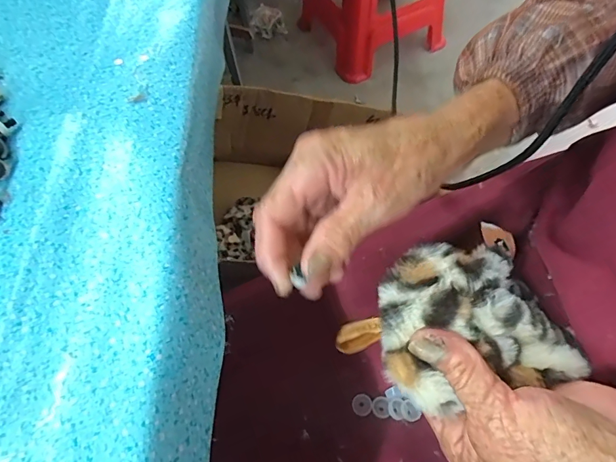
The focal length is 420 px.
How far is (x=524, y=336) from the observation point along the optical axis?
222 millimetres

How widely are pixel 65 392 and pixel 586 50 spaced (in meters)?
0.317

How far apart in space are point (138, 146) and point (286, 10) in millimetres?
1426

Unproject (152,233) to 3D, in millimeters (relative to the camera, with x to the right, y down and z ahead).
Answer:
(-77, 1, 210)

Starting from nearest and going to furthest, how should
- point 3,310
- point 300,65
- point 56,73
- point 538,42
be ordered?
1. point 3,310
2. point 538,42
3. point 56,73
4. point 300,65

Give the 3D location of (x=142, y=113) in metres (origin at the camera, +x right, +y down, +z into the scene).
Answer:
(-0.095, -0.068, 0.247)

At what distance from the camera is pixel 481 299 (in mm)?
220

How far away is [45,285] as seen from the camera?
0.648 feet

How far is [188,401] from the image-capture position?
7.35 inches

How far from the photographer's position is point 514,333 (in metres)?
0.223

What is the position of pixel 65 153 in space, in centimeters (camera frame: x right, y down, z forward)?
(-13.1, -4.2, 23.2)

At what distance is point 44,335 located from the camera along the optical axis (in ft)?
0.611

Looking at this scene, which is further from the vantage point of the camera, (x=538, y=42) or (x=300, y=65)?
(x=300, y=65)

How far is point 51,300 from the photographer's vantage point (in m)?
0.194

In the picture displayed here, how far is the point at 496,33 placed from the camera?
0.919 ft

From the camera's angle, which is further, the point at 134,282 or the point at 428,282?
the point at 428,282

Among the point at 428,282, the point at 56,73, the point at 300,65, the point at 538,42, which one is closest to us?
the point at 428,282

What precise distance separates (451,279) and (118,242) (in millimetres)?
170

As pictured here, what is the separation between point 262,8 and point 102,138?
1382 mm

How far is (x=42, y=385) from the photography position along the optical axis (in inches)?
6.92

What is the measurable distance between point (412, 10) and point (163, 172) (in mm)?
1217

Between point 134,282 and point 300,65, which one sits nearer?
point 134,282
